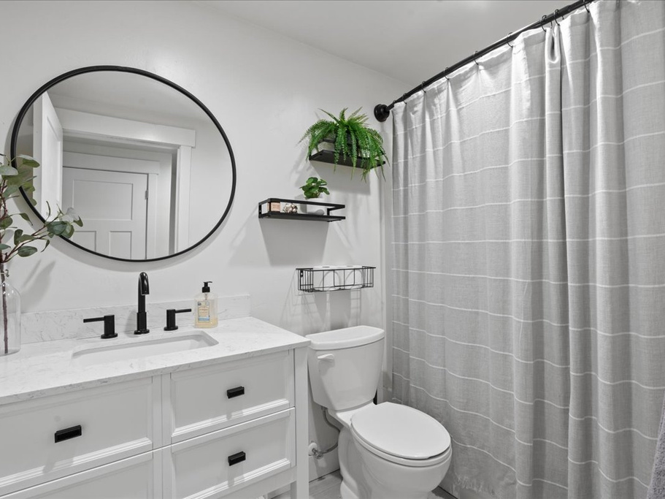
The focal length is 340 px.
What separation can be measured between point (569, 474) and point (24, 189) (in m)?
2.25

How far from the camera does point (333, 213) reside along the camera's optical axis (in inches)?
81.7

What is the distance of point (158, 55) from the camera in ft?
5.05

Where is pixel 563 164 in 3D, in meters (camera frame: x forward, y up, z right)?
(1.31, 0.33, 0.89)

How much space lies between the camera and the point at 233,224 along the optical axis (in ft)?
5.59

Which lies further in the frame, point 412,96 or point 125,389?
point 412,96

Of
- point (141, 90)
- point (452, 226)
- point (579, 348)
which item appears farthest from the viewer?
point (452, 226)

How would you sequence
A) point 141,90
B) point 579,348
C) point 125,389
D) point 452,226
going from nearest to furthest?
point 125,389
point 579,348
point 141,90
point 452,226

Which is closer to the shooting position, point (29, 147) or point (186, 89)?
point (29, 147)

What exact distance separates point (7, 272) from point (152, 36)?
112 centimetres

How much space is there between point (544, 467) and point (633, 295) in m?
0.78

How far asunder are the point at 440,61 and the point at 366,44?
50 centimetres

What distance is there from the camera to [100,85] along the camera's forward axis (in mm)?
1416

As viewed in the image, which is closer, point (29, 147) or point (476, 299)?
point (29, 147)

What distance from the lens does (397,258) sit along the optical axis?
2139 millimetres

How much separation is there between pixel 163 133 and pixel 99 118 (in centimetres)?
24

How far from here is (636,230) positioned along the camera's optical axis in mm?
1145

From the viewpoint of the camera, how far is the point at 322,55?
2.02 meters

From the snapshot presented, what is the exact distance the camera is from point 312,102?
1.97 metres

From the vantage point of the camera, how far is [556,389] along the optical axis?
133 cm

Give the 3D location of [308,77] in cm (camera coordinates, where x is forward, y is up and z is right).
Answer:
(196, 99, -14)

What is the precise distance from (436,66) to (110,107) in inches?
72.8

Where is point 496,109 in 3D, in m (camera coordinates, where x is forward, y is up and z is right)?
(1.57, 0.64, 0.75)
